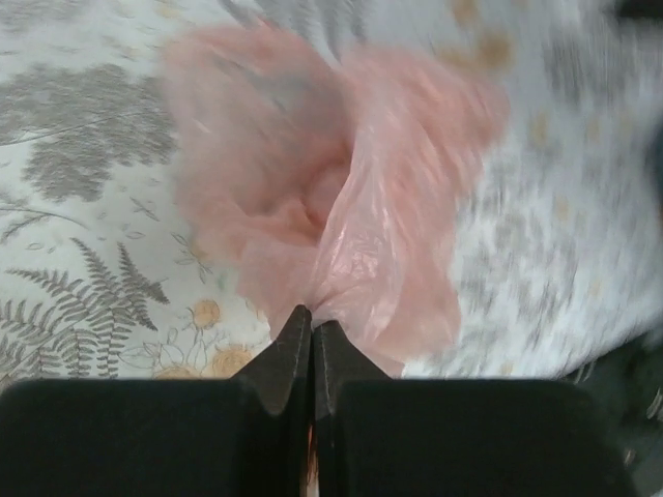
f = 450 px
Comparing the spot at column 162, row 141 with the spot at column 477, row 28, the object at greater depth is the spot at column 477, row 28.
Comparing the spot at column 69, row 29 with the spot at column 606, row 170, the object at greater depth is the spot at column 606, row 170.
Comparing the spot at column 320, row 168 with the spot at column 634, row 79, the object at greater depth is the spot at column 634, row 79.
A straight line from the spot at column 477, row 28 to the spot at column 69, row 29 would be 27.9cm long.
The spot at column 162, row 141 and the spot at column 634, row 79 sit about 36.4cm from each other.
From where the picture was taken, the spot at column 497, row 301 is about 33.1cm away.
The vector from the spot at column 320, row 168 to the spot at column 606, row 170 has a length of 23.0cm.
